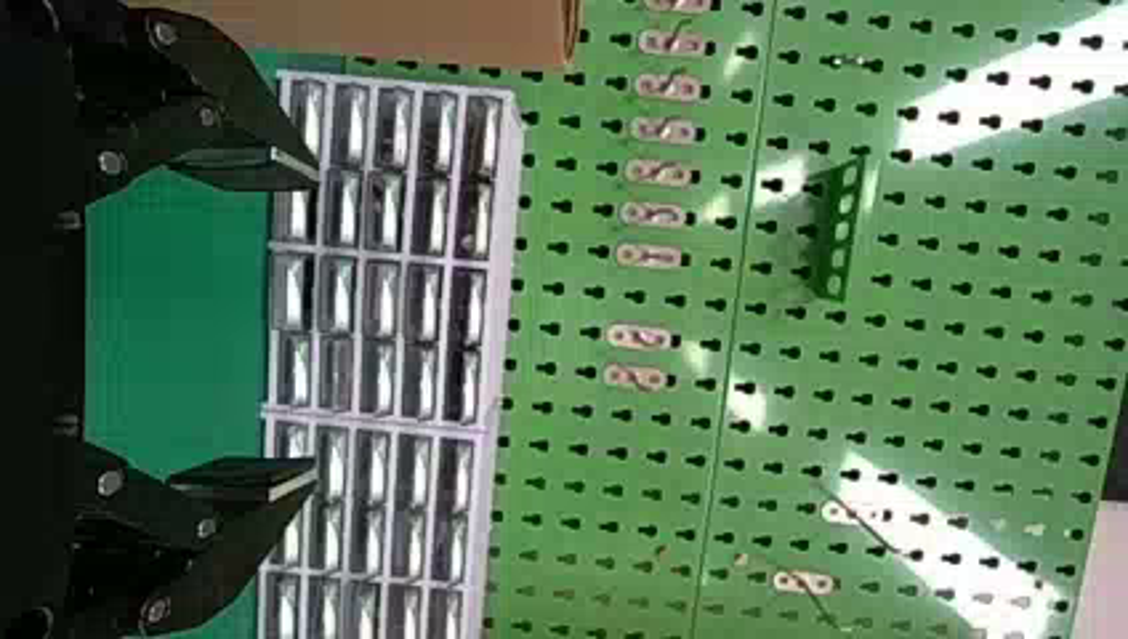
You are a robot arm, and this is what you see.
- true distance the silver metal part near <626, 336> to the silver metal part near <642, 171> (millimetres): 222
